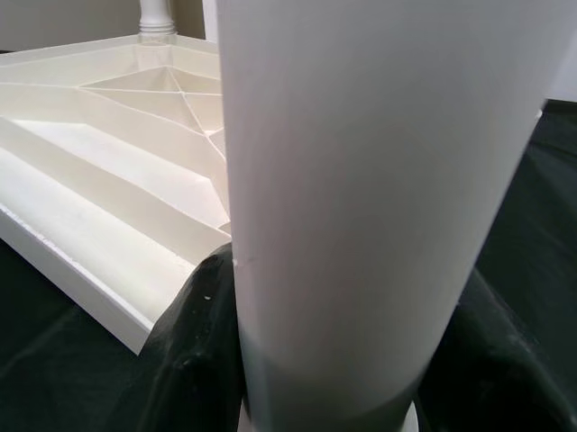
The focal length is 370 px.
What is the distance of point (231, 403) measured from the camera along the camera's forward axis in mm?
60

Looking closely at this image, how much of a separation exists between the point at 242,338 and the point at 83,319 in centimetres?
12.2

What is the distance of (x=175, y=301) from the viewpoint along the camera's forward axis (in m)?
0.064

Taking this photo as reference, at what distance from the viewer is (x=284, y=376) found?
58 millimetres

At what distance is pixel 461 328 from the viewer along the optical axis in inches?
2.19

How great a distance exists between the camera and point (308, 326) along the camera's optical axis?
0.173ft

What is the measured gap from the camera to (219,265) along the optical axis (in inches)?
2.69

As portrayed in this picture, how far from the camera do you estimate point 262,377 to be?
2.40 inches

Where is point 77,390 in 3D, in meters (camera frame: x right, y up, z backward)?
(-0.076, -0.064, -0.131)

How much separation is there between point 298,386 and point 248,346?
0.034 feet

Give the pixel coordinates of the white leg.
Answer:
[361, 197]

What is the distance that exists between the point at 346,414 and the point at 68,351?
12.9cm

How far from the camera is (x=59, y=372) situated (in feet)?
0.447

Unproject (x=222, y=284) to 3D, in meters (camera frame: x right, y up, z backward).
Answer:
(-0.012, -0.013, -0.064)
